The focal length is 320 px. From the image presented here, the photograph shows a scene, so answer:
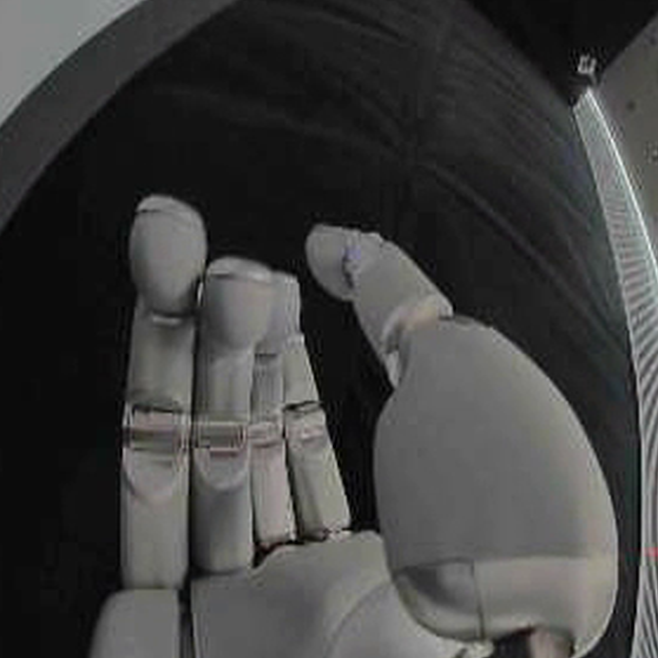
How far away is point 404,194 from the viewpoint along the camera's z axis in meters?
0.938

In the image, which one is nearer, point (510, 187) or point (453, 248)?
point (453, 248)

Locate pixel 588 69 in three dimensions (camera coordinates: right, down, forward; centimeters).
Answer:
(256.8, -218.2, 216.0)

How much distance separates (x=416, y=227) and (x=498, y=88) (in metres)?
1.438

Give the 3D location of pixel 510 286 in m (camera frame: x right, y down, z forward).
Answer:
(0.621, -0.124, 0.979)

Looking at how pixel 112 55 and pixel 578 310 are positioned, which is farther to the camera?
pixel 578 310

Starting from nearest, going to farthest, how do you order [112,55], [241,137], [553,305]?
[112,55] → [241,137] → [553,305]

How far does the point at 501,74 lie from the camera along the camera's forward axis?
68.47 inches

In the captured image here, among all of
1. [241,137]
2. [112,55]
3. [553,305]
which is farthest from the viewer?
[553,305]

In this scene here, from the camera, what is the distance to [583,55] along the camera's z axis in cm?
208.4

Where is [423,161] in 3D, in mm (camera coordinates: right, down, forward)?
(324, -475, 1031)

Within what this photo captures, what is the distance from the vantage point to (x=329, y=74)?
1.031 m

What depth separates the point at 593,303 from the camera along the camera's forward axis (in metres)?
1.218

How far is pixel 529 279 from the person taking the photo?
1042 mm

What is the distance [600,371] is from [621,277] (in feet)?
3.313

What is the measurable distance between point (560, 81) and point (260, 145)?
338.7cm

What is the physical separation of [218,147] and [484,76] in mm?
1704

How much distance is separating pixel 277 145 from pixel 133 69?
0.644 metres

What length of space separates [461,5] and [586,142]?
153.2 cm

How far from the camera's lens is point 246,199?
2.469ft

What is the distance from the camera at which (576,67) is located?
2.196 metres

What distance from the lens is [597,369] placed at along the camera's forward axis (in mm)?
1056
